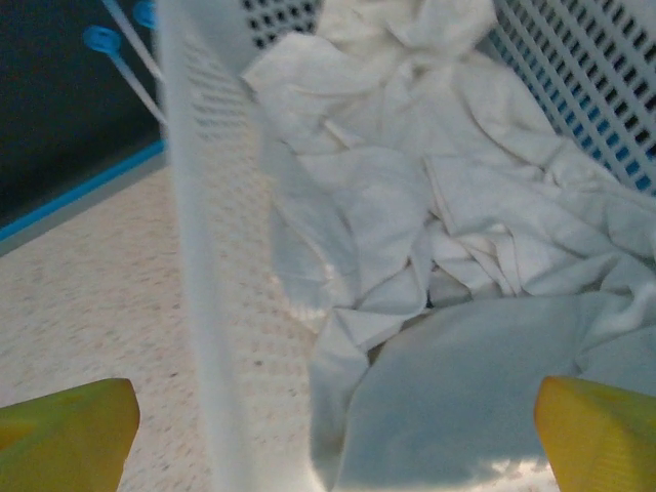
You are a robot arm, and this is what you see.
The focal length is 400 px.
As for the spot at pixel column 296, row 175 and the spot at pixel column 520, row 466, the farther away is the spot at pixel column 296, row 175.
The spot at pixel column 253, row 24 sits 277mm from the camera.
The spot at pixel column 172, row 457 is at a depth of 243mm.
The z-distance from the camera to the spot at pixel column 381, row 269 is 232mm.
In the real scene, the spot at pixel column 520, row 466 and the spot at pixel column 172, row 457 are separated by 197mm, point to point.
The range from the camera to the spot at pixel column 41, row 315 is 292mm.
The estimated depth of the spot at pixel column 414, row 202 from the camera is 252mm.
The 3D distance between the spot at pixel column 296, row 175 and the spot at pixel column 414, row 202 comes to 78mm.
